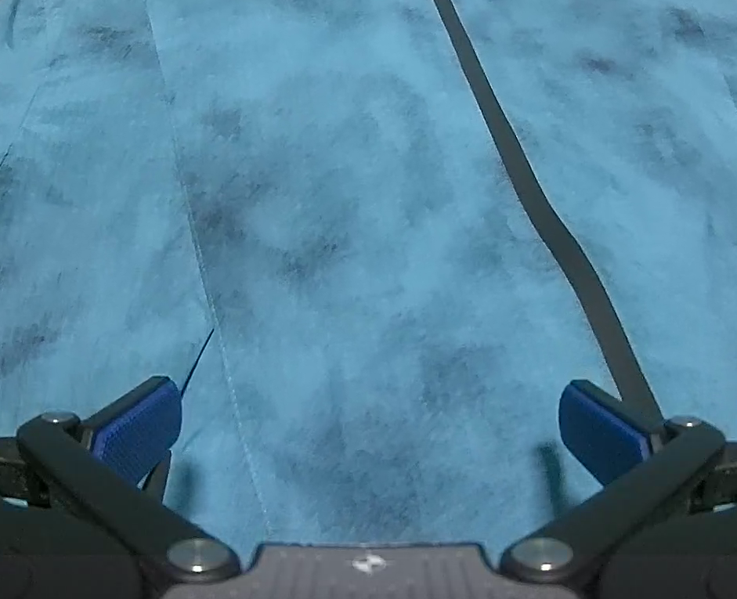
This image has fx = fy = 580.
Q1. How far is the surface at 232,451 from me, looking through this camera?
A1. 0.190 m

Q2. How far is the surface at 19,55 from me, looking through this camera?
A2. 0.288 m

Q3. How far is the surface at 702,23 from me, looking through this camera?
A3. 0.330 m

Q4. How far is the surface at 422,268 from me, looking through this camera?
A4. 0.238 m

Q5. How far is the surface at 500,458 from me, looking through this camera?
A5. 0.187 m

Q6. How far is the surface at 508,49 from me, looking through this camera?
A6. 0.316 m

